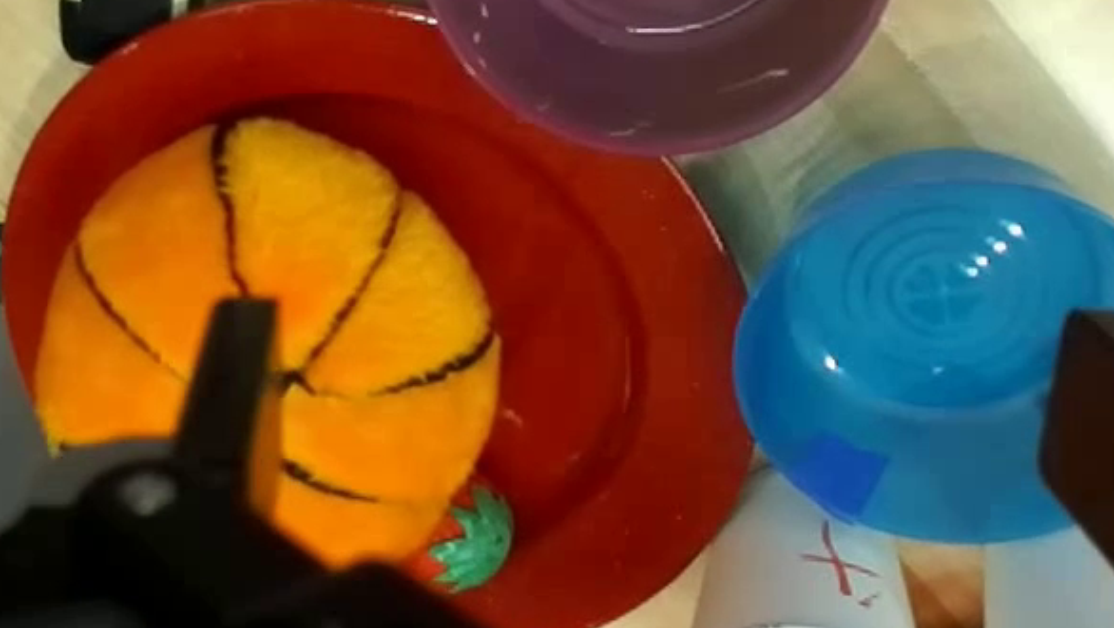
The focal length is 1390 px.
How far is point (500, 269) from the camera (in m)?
0.46
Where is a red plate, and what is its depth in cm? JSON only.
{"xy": [618, 444], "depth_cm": 48.0}
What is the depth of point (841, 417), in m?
0.44
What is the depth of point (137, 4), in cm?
43.6
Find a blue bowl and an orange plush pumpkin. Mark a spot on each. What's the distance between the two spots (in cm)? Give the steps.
Blue bowl: at (940, 259), depth ≈ 42.3 cm
Orange plush pumpkin: at (255, 212), depth ≈ 38.8 cm
Gap across the image ≈ 20.4 cm
Depth gap = 42.3 − 38.8 = 3.5 cm
Total distance = √(gap across the image² + depth gap²) = √(20.4² + 3.5²) = 20.7 cm
